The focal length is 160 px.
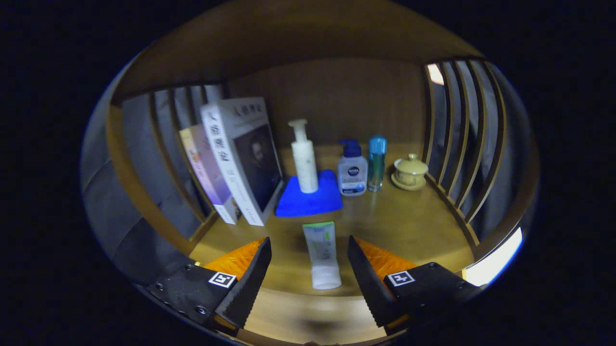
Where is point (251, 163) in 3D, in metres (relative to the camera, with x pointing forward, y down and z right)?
(0.266, -0.034, -0.108)

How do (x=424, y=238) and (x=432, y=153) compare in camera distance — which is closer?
(x=424, y=238)

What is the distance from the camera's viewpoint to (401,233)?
0.743 feet

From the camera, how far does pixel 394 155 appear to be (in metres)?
0.378

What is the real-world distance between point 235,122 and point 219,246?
10.44 inches

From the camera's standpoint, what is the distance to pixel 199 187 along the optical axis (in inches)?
11.00

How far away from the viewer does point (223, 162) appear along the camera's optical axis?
0.217 m

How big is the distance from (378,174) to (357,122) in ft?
0.503

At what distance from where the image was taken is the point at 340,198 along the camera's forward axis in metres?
0.340

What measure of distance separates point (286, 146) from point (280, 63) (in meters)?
0.262

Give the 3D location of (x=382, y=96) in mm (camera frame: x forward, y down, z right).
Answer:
(296, -225, 166)

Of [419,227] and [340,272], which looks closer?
[340,272]

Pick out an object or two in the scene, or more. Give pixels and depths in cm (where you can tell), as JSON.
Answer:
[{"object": "white pump bottle", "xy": [304, 156], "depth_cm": 31.0}, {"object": "slim blue bottle", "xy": [377, 162], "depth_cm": 29.7}, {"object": "wooden countertop", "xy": [409, 226], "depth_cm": 23.6}, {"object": "white squeeze tube", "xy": [322, 254]}, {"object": "dark blue pump", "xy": [352, 169], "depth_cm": 29.8}, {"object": "saucer", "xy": [408, 187], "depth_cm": 30.9}]

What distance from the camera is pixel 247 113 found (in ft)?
0.807

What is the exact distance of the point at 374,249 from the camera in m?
0.110

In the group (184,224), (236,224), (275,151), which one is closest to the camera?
(236,224)

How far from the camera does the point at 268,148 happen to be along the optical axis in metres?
0.338

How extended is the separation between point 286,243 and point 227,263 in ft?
0.564
